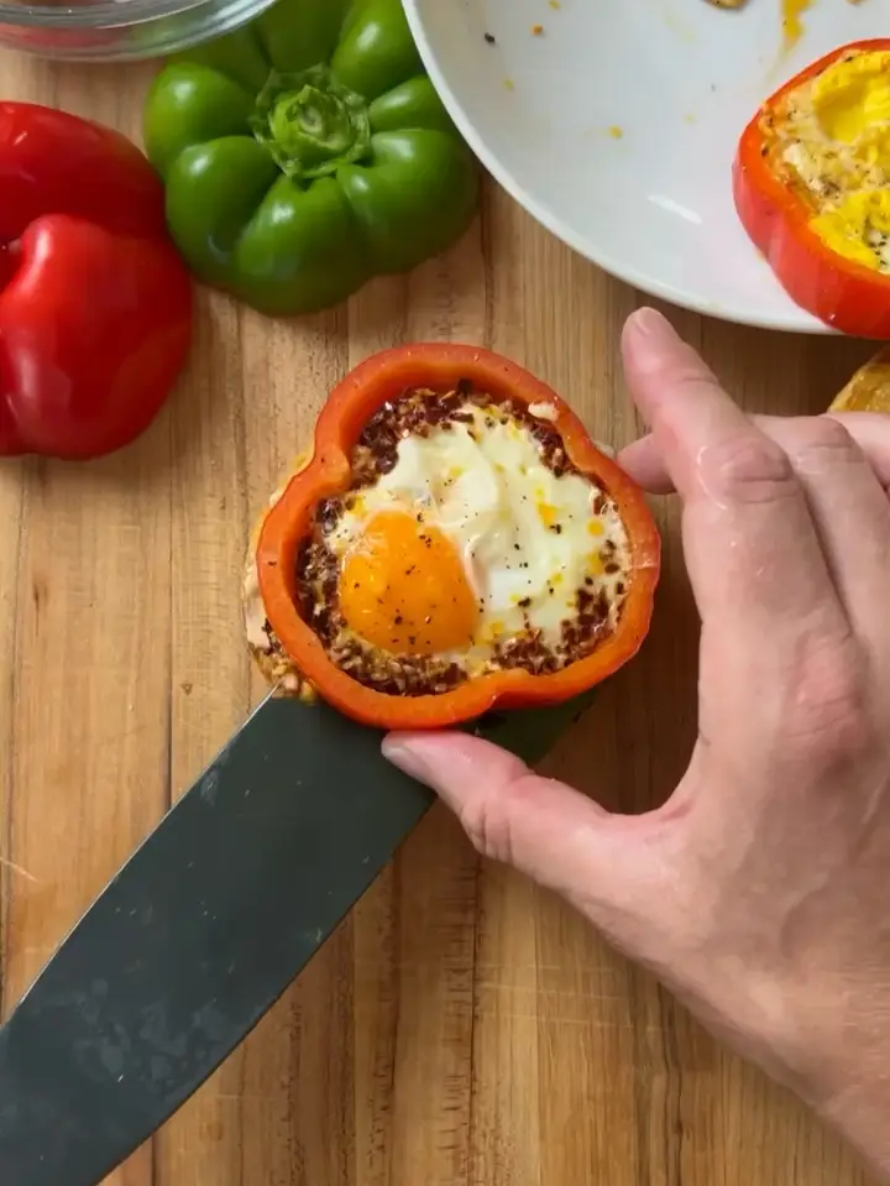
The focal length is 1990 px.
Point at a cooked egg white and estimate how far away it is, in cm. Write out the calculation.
Location: (472, 544)
Endpoints: (341, 579), (613, 507)
Size in the image = √((613 - 341)² + (579 - 507)²) = 281 px
Real size ≈ 5.9 cm
Depth = focal length × real size / size in the image = 1990 × 5.9 / 281 = 41.8 cm
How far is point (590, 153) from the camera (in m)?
0.457
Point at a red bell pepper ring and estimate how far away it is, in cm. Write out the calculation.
Location: (338, 480)
Endpoints: (319, 417), (586, 688)
Size in the image = √((586 - 319)² + (688 - 417)²) = 380 px
Real size ≈ 8.0 cm
Depth = focal length × real size / size in the image = 1990 × 8.0 / 380 = 41.9 cm
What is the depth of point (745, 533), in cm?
37.2
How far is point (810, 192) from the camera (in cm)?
43.1
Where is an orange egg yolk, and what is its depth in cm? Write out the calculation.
Location: (407, 589)
Endpoints: (365, 529), (453, 649)
Size in the image = √((453 - 365)² + (649 - 529)²) = 149 px
Real size ≈ 3.1 cm
Depth = focal length × real size / size in the image = 1990 × 3.1 / 149 = 41.4 cm
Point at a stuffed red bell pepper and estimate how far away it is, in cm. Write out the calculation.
Location: (449, 549)
Endpoints: (249, 597), (642, 501)
Size in the image = √((642 - 249)² + (597 - 501)²) = 405 px
Real size ≈ 8.5 cm
Depth = focal length × real size / size in the image = 1990 × 8.5 / 405 = 41.8 cm
